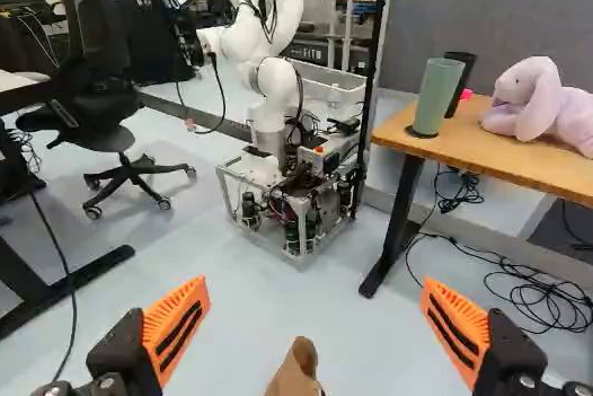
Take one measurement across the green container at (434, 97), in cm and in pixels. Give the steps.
Real size ≈ 7.3 cm
Edges: (421, 93), (450, 102)
Size in the image = √((450 − 421)² + (102 − 93)²) = 30 px
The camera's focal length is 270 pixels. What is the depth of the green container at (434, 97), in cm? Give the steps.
Distance = focal length × real size ÷ size in the image = 270 × 7.3 ÷ 30 = 65.7 cm
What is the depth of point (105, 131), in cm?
141.5
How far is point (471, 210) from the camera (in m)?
1.301
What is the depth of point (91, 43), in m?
1.141
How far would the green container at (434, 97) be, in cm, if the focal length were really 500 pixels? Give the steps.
Distance = focal length × real size ÷ size in the image = 500 × 7.3 ÷ 30 = 121.7 cm
